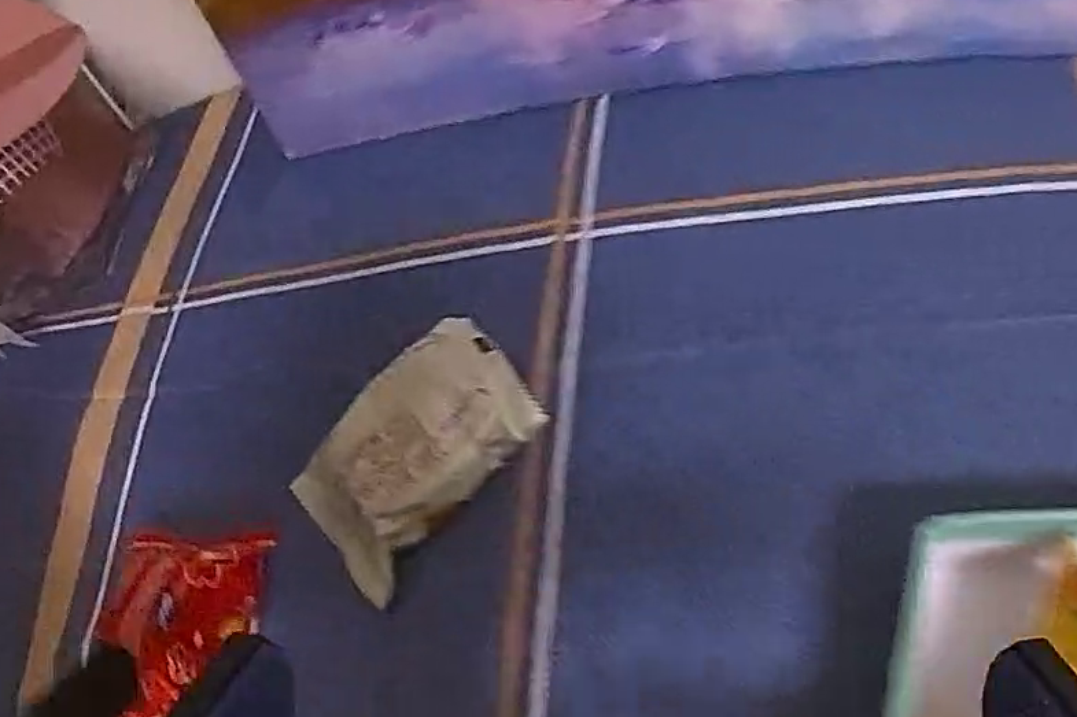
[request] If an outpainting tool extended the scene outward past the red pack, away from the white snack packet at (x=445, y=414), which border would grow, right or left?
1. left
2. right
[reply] 1
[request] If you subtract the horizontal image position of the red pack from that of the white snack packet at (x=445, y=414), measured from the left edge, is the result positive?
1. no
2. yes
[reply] 2
